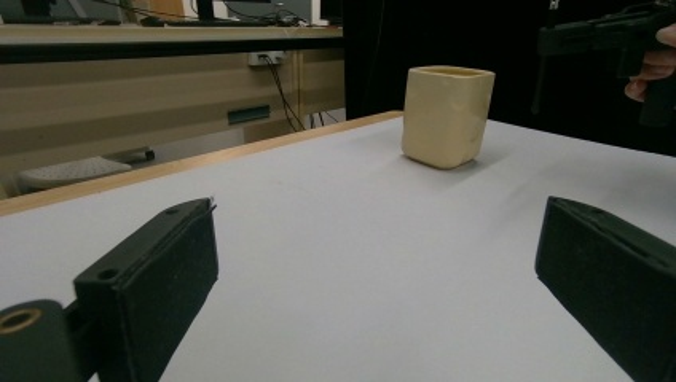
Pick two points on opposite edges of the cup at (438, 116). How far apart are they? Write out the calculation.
Real size ~ 9.5 cm
Endpoints: (404, 113), (485, 122)
Size in the image = sqrt((485 - 404)**2 + (122 - 113)**2) = 81 px
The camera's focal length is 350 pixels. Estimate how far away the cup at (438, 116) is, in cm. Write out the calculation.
Depth = focal length * real size / size in the image = 350 * 9.5 / 81 = 41.0 cm
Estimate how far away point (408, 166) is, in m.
0.43
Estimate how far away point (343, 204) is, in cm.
33.8
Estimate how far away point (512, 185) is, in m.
0.38
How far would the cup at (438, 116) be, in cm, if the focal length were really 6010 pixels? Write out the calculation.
Depth = focal length * real size / size in the image = 6010 * 9.5 / 81 = 704.9 cm
